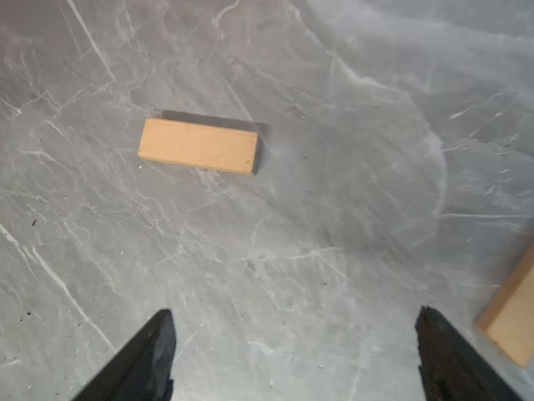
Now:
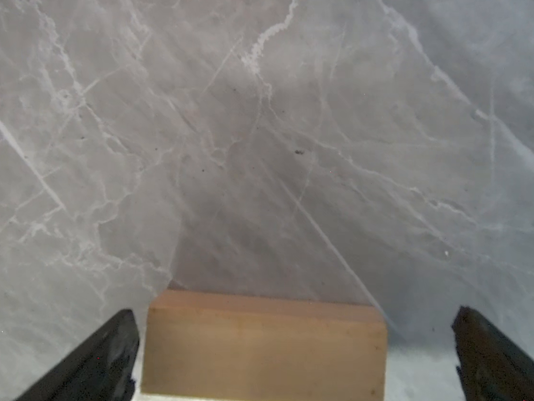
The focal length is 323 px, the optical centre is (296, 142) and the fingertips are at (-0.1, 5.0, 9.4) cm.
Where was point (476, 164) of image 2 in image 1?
[323, 75]
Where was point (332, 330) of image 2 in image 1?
[230, 133]
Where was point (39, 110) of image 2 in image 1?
[111, 37]
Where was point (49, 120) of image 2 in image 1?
[115, 42]
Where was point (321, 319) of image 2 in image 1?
[227, 128]
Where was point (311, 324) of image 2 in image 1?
[222, 128]
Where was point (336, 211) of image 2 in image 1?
[248, 92]
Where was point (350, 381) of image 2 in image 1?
[237, 156]
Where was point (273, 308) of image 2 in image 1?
[207, 126]
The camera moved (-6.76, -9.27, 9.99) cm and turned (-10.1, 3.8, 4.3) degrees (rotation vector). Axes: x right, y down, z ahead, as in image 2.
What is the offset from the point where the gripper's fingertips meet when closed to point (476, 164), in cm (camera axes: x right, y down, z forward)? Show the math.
Same point in image 1: (323, 75)
Lens distortion: small
Corrected for the turn = (323, 75) rotated by (10.1, -3.8, -4.3) degrees = (295, 12)
Shift in x = 295 - 476 = -181 px
Pixels from centre = 295 - 296 = -1 px
Depth = (focal length · move right - pixels from centre · move ahead) / shift = (323 · (-6.76) - (-1) · 9.99) / (-181) = (-2183.48 - (-9.99)) / (-181) = -2173.49 / (-181) = 12.0 cm
Right of the camera = (x - centre x) · depth / focal length = (476 - 296) · 12.0 / 323 = 6.7 cm
Down from the camera = (y - centre y) · depth / focal length = (164 - 142) · 12.0 / 323 = 0.8 cm
Offset = (right, down, depth) - fingertips = (6.7, 0.8, 12.0) - (-0.1, 5.0, 9.4) = (6.8, -4.2, 2.6) cm
Between the fingers? no
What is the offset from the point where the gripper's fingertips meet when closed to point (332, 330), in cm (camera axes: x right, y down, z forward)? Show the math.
Same point in image 1: (230, 133)
Lens distortion: small
Corrected for the turn = (230, 133) rotated by (10.1, -3.8, -4.3) degrees = (203, 81)
Shift in y = 81 - 330 = -249 px
Pixels from centre = 81 - 142 = -61 px
Depth = (focal length · move down - pixels from centre · move ahead) / shift = (323 · (-9.27) - (-61) · 9.99) / (-249) = (-2994.21 - (-609.39)) / (-249) = -2384.82 / (-249) = 9.6 cm
Right of the camera ≈ 1.1 cm
Down from the camera ≈ 5.2 cm
Offset = (right, down, depth) - fingertips = (1.1, 5.2, 9.6) - (-0.1, 5.0, 9.4) = (1.2, 0.2, 0.2) cm
Between the fingers? yes
